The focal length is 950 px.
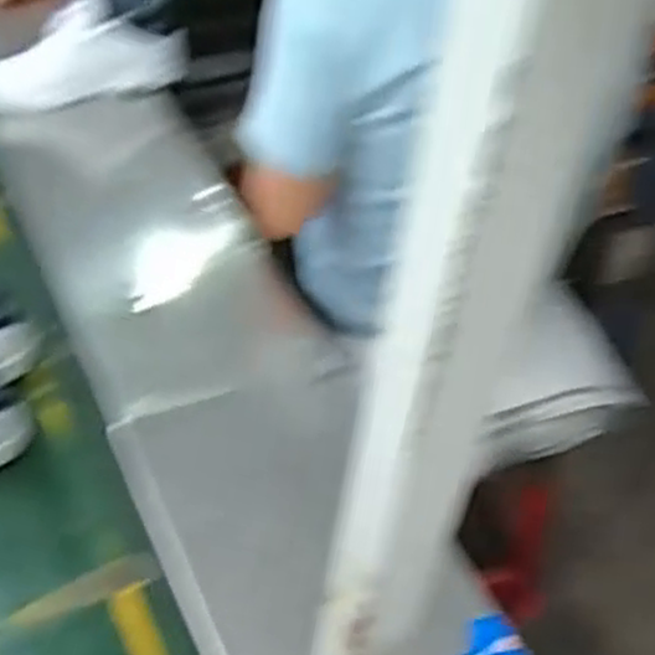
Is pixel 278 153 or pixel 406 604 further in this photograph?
pixel 278 153

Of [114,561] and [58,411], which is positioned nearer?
[114,561]

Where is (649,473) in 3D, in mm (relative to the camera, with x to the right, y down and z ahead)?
(705, 321, 2097)

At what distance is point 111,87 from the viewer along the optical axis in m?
1.269

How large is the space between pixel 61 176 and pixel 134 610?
629mm

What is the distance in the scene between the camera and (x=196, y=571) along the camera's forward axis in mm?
819

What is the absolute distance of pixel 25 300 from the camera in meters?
1.080

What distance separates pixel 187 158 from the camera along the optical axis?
1.344m

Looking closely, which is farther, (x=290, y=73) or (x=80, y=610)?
(x=290, y=73)

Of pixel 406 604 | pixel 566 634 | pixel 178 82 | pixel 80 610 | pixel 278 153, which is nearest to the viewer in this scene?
pixel 406 604

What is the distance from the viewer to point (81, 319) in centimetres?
101.9

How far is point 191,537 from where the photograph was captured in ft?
2.704

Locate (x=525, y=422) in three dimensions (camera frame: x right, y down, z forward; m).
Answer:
(0.260, 0.126, 1.257)

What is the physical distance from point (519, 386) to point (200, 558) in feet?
2.731

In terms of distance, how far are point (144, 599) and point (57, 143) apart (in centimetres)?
65.1

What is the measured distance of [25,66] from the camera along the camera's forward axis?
1.224 meters

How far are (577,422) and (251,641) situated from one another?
649 mm

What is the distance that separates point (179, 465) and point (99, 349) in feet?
0.747

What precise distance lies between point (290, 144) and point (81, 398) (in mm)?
362

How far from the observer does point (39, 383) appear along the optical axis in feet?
3.211

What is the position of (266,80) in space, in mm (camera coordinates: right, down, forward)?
(-67, -266, 1048)

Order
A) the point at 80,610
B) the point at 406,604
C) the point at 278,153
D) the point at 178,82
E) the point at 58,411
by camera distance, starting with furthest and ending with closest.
the point at 178,82 → the point at 278,153 → the point at 58,411 → the point at 80,610 → the point at 406,604

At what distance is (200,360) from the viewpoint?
1.062m
